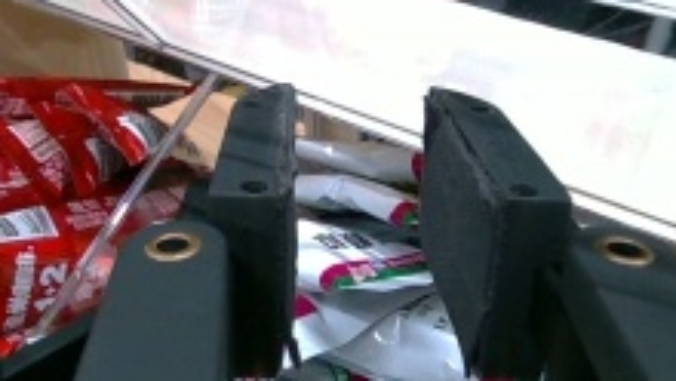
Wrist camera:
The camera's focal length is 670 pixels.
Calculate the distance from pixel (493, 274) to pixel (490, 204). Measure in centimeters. 0.8
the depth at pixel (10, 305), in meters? 0.163
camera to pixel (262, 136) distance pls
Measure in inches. 3.5
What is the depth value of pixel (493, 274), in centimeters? 7.9
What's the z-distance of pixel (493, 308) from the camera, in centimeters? 8.1
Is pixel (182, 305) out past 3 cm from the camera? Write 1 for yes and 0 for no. 1
